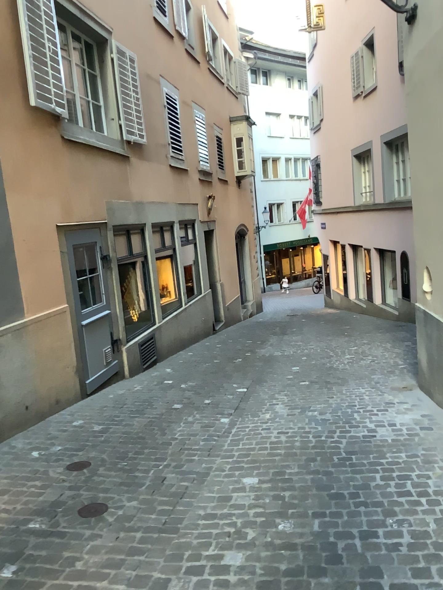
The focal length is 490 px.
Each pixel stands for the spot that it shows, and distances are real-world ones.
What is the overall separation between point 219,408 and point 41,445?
172 cm

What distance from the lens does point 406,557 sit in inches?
87.2

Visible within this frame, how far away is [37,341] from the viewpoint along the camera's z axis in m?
4.75

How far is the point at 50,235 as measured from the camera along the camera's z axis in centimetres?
493

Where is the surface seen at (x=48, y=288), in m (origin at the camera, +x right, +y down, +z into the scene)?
(-1.73, 0.00, 4.92)

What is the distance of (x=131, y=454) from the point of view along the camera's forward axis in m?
3.85

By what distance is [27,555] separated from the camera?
251 centimetres

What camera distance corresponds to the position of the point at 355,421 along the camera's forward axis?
4137mm

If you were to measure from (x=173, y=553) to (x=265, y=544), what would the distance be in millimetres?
462

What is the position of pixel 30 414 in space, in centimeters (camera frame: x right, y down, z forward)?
(-179, 119, 460)

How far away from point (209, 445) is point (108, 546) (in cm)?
149

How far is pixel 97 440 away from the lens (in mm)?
4184

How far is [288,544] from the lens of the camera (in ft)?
7.93

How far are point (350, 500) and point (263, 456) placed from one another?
0.92 m

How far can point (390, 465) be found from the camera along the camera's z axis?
3201 mm

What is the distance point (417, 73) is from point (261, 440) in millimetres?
3320

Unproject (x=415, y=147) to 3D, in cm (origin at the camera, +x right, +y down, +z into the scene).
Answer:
(177, -128, 444)
